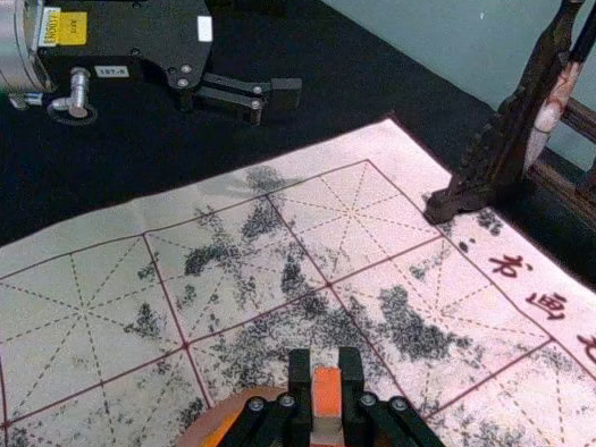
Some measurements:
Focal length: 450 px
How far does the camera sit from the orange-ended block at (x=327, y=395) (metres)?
0.149

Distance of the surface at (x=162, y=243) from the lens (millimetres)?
321

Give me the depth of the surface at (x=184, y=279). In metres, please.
0.300

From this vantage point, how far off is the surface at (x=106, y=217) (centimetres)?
33.7

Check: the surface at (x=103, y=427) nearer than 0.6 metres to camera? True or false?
true

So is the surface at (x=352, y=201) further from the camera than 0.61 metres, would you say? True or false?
false

